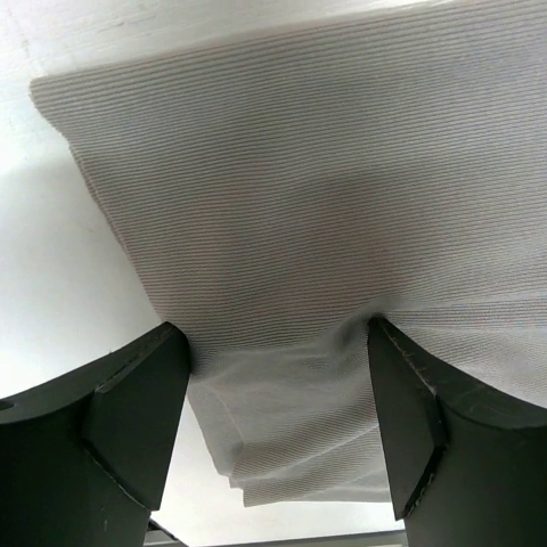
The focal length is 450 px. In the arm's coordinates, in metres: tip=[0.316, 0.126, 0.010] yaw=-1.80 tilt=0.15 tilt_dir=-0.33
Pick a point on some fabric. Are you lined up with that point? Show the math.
Fabric: at (394, 171)
Spot straight below the gripper: (278, 328)
Error right in the image ≈ 0.031 m
Error up in the image ≈ 0.057 m
Image right, in the arm's axes = (cos(yaw), sin(yaw)) = (cos(-1.80), sin(-1.80)) = (-0.227, -0.974)
Image up, in the arm's axes = (-sin(yaw), cos(yaw)) = (0.974, -0.227)
Move = error right · image right + error up · image up = 0.031 · (-0.227, -0.974) + 0.057 · (0.974, -0.227) = (0.048, -0.043) m
Goal = tip + move = (0.316, 0.126) + (0.048, -0.043) = (0.364, 0.083) m
Length of the move = √(0.048² + (-0.043)²) = 0.064 m
Lined up (within 0.02 m)? 0.064 ≥ 0.02, so no
